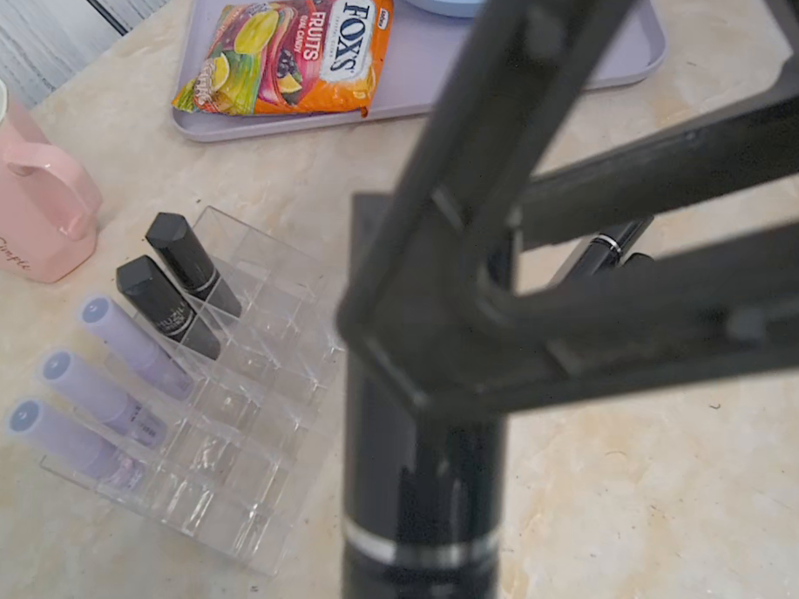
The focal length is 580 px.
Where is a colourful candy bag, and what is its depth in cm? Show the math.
Location: (297, 55)
Edges: (207, 56), (385, 53)
Apparent span = √((385 − 207)² + (56 − 53)²) = 178 px
True span ≈ 13.1 cm
Distance from the camera = focal length × true span / apparent span = 580 × 13.1 / 178 = 42.7 cm
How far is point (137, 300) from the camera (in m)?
0.269
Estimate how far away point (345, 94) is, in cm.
40.5
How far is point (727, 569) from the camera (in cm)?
26.4
